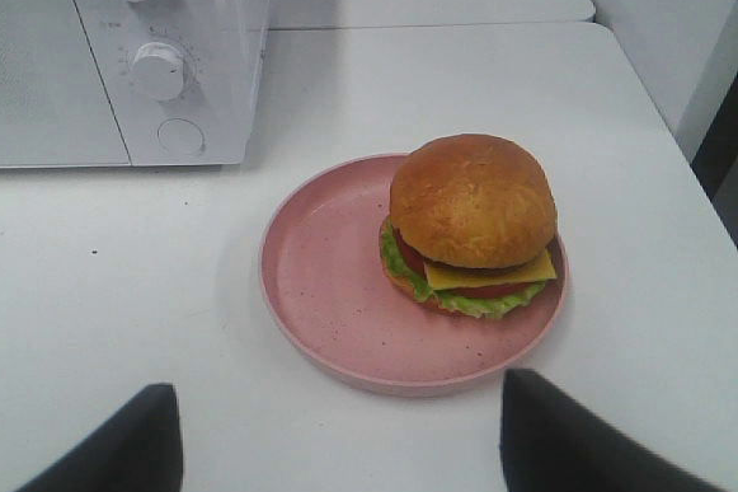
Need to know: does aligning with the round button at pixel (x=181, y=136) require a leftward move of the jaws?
yes

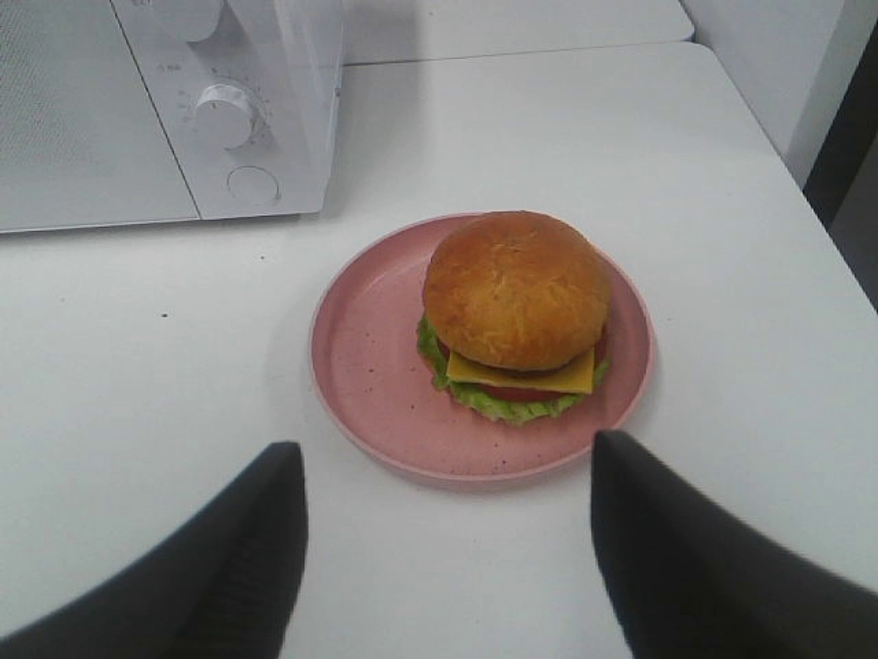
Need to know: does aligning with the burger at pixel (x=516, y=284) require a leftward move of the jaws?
no

